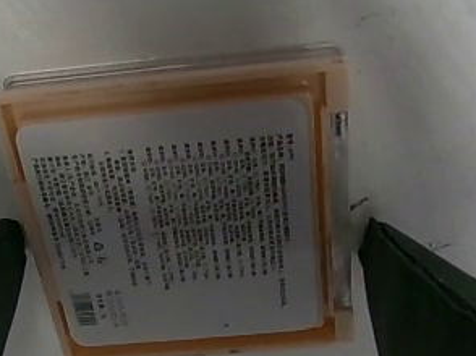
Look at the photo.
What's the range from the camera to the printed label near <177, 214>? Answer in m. 0.136 m.
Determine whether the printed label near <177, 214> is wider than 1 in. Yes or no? Yes.
